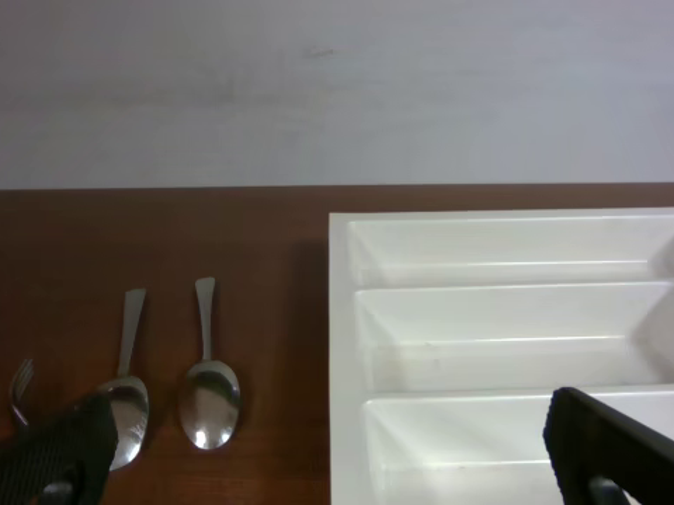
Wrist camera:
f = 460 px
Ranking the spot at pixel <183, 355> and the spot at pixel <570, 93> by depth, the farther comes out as the spot at pixel <570, 93>.
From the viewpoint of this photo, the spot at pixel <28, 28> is 21 inches away.
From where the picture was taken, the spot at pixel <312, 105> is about 23 inches away.
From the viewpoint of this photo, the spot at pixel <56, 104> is 23 inches away.
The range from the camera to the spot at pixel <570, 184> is 24 inches.
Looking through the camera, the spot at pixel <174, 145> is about 24 inches away.
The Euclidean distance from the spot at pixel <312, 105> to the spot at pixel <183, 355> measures 14 inches.
